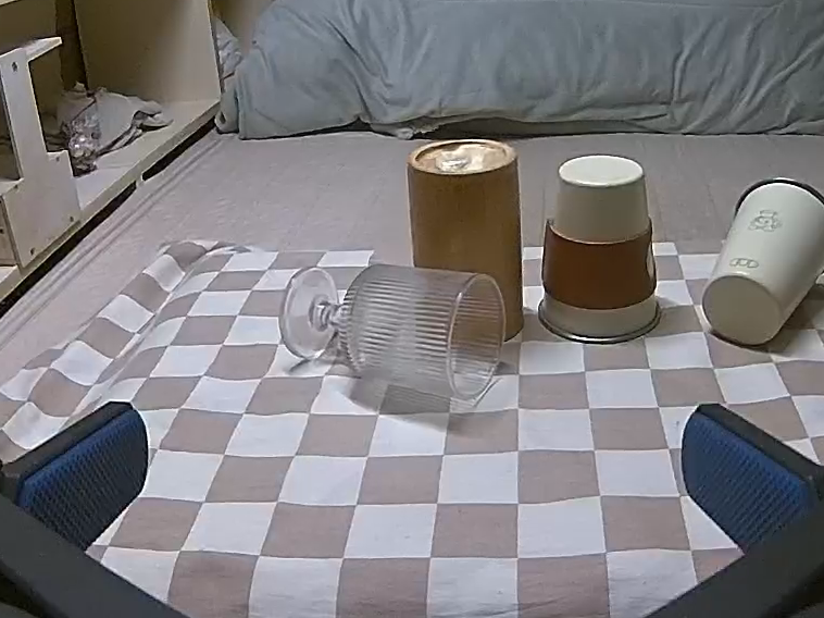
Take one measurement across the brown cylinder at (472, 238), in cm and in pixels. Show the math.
Physical span ≈ 6.9 cm
Endpoints: (410, 241), (520, 237)
Span in the image = √((520 - 410)² + (241 - 237)²) = 110 px
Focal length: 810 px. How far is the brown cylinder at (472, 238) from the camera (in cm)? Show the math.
Distance from the camera = focal length · physical span / span in the image = 810 · 6.9 / 110 = 50.8 cm
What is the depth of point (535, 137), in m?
1.176
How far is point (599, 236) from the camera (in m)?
0.497
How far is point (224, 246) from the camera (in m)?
0.773
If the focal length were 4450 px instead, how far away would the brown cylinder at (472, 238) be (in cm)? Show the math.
Distance from the camera = focal length · physical span / span in the image = 4450 · 6.9 / 110 = 279.1 cm
